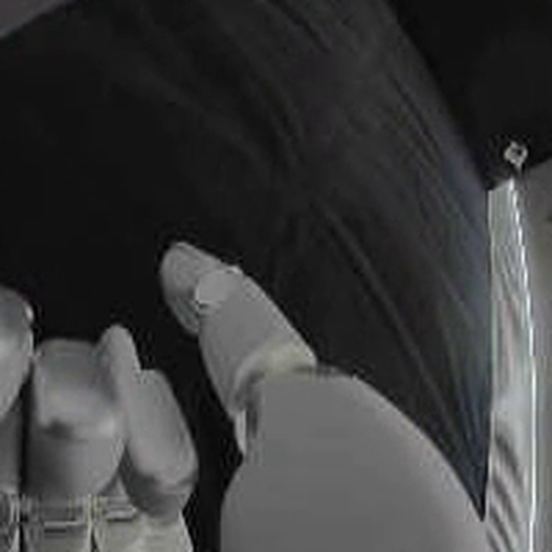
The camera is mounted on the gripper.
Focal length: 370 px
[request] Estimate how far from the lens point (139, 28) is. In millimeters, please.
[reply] 831
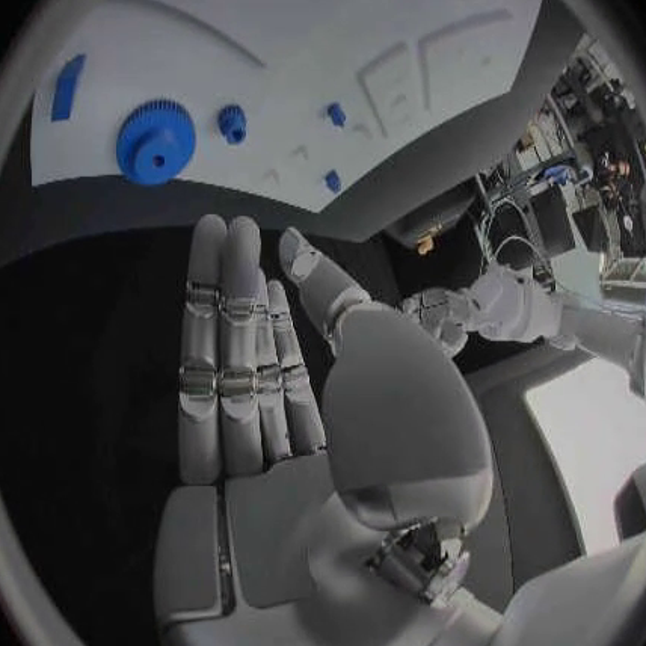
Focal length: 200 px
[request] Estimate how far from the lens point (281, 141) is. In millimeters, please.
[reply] 178
